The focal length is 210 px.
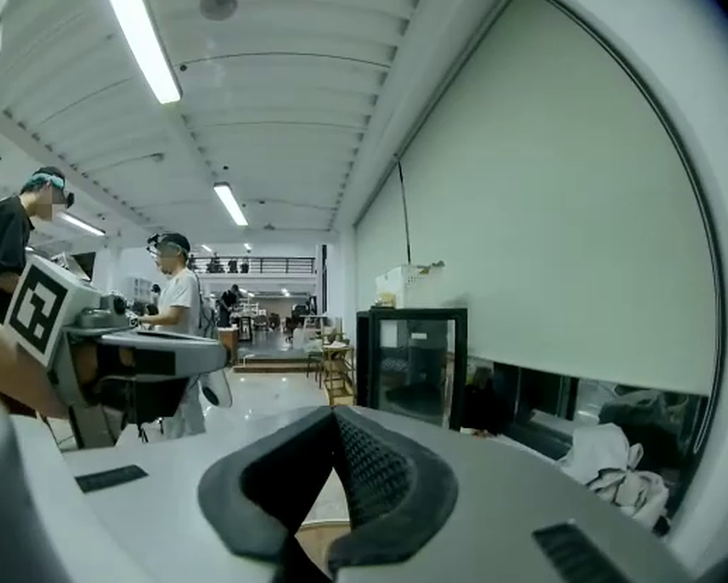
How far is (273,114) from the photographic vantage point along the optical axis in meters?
1.60

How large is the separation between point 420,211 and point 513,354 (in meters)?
1.24

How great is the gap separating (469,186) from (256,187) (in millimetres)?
2795

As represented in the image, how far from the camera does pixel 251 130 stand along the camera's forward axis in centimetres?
171.0

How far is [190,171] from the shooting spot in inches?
78.70

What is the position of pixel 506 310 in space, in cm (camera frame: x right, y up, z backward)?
(68.5, -8.5, -94.7)

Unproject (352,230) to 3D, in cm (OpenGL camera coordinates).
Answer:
(-18.2, 105.2, -359.6)

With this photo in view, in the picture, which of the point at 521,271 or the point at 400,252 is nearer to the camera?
the point at 521,271

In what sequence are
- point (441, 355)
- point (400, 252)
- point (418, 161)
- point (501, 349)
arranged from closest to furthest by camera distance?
point (441, 355) < point (501, 349) < point (418, 161) < point (400, 252)

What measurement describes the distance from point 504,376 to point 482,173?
1072 mm

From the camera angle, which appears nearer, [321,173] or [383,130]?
[383,130]

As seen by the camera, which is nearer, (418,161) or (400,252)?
(418,161)

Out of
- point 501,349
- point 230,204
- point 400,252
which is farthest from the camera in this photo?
point 230,204

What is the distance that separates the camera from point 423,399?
80.9 centimetres

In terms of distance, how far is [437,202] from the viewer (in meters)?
1.45

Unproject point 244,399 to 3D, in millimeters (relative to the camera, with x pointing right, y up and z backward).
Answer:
(-1431, -1318, -2167)

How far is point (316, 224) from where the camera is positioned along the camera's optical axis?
13.518 ft

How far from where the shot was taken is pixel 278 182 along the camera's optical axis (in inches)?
105.31

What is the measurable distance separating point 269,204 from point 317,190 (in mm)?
887

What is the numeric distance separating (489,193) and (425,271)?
544 millimetres

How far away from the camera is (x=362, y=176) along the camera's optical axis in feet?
7.75

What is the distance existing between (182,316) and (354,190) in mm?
2437

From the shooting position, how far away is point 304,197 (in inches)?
124.74
